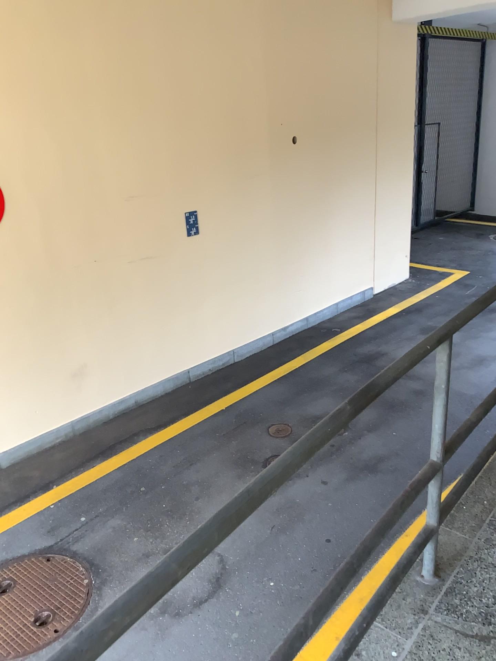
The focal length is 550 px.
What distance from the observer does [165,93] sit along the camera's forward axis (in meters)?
4.68

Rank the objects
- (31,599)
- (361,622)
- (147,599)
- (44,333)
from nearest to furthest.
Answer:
(147,599), (361,622), (31,599), (44,333)

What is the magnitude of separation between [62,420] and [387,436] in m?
2.70

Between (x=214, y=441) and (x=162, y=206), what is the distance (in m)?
2.10

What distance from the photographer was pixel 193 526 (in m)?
3.49

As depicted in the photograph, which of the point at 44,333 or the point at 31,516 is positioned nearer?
the point at 31,516

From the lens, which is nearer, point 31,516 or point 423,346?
point 423,346

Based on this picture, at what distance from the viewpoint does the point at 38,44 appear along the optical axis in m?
3.88

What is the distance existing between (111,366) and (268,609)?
2.64m

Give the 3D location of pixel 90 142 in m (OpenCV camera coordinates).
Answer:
(-1.22, -1.42, 4.30)

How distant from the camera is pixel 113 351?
487cm

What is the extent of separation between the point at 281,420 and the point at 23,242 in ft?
8.14

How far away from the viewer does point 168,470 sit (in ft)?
13.8

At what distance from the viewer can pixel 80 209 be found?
436cm

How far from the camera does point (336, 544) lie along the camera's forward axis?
10.8 ft

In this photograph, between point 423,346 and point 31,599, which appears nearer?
point 423,346

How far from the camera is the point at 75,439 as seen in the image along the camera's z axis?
4.68 m

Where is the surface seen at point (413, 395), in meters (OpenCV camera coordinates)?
(1.49, 0.64, 4.93)

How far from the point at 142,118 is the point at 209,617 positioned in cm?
373

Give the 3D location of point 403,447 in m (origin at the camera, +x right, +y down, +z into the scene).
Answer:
(1.18, 0.93, 4.16)

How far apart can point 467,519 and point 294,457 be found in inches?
57.5

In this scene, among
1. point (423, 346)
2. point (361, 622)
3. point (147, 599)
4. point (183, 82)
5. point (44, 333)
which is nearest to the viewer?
point (147, 599)

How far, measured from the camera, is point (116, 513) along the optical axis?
3.73 metres
